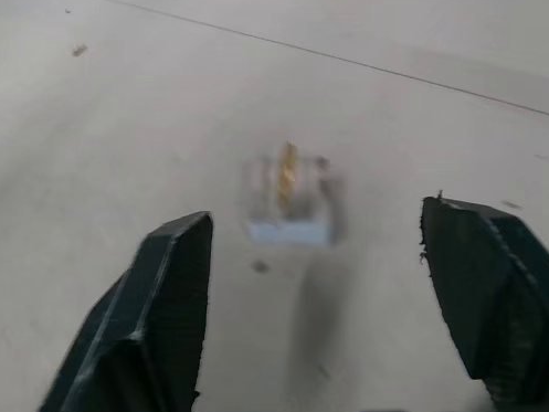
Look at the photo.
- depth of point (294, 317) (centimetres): 14
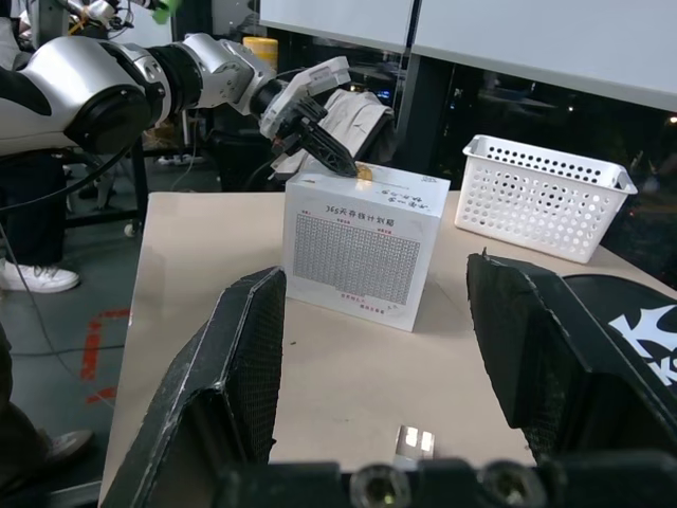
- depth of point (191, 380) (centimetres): 6
